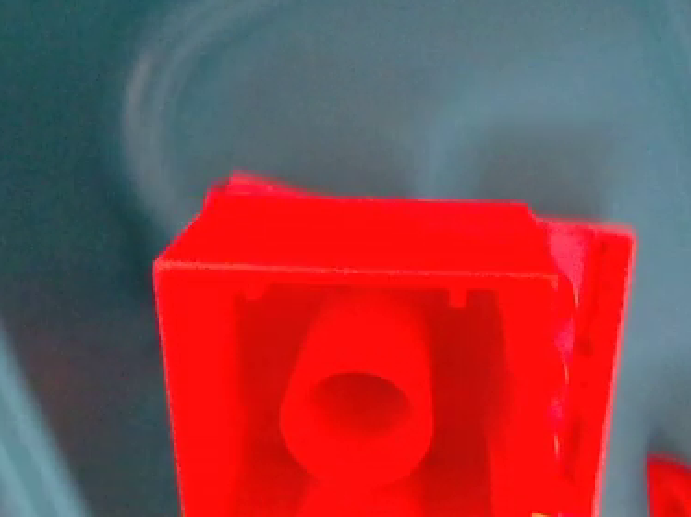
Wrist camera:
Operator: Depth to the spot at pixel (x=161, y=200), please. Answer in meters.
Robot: Around 0.175 m
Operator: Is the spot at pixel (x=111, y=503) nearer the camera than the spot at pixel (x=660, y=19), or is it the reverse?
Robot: The spot at pixel (x=111, y=503)
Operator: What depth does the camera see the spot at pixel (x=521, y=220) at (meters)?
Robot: Around 0.068 m
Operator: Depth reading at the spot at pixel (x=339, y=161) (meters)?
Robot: Around 0.173 m
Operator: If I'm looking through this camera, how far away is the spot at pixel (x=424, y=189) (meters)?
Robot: Around 0.171 m
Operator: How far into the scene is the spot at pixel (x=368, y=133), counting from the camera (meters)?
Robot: Around 0.171 m
